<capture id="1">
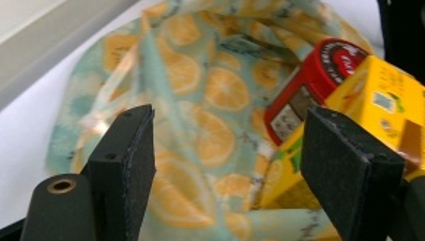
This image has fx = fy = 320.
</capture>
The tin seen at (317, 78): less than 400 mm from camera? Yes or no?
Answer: yes
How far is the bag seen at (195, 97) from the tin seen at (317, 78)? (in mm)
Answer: 82
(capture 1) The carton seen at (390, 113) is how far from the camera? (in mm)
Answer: 144
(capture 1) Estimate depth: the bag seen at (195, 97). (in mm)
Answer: 198
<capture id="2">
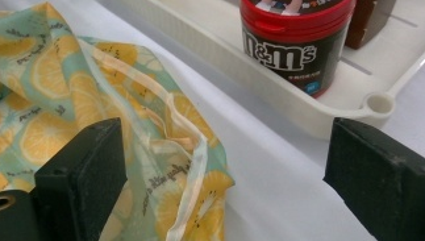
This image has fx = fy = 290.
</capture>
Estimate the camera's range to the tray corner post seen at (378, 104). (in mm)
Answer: 156
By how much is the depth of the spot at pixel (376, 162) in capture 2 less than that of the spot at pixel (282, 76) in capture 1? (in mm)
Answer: 229
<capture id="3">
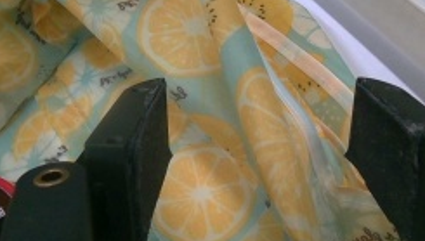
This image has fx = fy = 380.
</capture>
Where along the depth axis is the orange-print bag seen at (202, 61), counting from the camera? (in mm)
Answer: 167
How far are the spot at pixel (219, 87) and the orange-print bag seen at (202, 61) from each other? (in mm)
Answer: 16
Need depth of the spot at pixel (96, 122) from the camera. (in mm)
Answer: 211
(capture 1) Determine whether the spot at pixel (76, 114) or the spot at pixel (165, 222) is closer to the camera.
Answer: spot at pixel (165, 222)
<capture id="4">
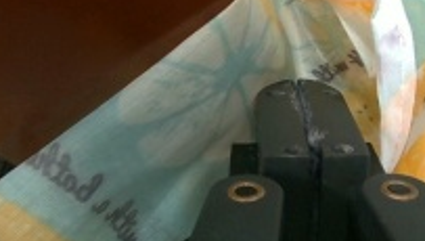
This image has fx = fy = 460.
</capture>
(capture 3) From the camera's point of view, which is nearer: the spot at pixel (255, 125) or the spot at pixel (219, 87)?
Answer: spot at pixel (255, 125)
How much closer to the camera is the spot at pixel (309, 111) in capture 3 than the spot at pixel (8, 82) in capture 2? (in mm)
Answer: 58
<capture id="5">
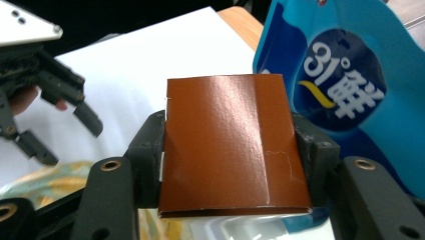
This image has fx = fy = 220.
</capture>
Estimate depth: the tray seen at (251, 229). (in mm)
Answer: 273
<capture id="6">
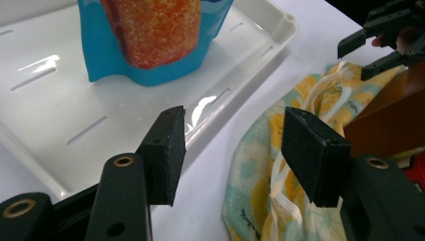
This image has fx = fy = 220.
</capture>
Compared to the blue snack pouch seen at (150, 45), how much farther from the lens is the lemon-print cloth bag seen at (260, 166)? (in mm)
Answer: 27
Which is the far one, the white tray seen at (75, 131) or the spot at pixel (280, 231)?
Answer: white tray seen at (75, 131)
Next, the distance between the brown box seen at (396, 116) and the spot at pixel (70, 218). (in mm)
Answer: 233
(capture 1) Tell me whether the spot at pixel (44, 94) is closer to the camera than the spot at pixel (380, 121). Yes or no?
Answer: no
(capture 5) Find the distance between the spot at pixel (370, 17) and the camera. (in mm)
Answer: 111
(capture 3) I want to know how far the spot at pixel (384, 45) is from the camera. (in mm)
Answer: 193
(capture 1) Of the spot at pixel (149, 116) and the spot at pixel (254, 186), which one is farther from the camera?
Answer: spot at pixel (254, 186)
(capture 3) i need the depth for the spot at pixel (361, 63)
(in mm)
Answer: 192
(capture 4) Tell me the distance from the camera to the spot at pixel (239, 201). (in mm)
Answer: 67
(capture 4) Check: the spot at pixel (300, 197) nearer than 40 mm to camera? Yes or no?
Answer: no
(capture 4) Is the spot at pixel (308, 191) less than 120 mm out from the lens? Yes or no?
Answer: yes
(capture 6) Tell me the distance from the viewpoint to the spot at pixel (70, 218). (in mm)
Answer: 63
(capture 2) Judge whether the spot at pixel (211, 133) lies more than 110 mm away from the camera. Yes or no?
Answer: yes
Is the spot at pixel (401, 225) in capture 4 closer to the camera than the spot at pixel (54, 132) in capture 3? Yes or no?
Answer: yes
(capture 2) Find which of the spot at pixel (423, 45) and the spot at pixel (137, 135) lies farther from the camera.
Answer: spot at pixel (423, 45)
